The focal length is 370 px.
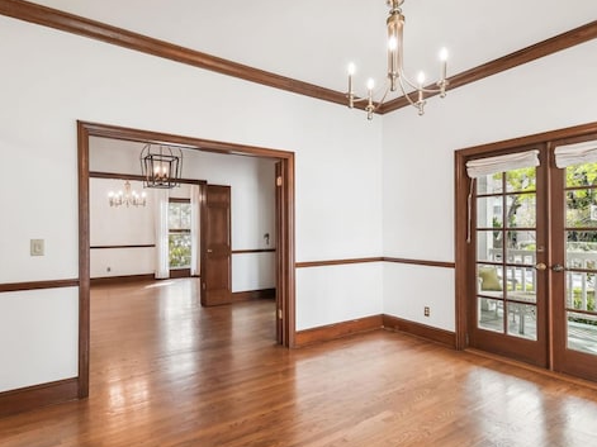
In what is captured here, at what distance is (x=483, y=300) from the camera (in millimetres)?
3929

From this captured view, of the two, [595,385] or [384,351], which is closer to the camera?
[595,385]

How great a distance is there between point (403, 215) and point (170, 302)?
184 inches

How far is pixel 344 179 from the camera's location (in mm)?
4695

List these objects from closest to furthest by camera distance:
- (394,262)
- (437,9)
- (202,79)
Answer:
1. (437,9)
2. (202,79)
3. (394,262)

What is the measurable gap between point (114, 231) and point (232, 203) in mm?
4619

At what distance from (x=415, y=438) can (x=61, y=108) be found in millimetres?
3519

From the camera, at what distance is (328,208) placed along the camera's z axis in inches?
179

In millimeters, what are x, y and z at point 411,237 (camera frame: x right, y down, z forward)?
(1429, 178, 4614)

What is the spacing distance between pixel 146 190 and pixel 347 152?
24.4ft

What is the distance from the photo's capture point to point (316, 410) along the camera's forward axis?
270 centimetres

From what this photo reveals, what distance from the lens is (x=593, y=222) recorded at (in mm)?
3137

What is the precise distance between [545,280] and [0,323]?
14.9 feet

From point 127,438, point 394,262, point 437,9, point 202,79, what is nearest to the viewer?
point 127,438

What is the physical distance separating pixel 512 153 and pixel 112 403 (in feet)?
13.9

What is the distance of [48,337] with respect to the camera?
2.86 metres

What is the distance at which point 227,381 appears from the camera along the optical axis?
3.25 m

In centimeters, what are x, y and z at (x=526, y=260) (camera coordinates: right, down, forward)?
(224, 36, 357)

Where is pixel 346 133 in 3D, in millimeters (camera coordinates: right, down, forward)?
(624, -1156, 4718)

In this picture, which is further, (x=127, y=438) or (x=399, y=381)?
(x=399, y=381)

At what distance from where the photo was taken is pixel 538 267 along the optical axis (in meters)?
3.47

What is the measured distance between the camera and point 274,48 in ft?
11.3

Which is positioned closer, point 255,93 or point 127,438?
point 127,438
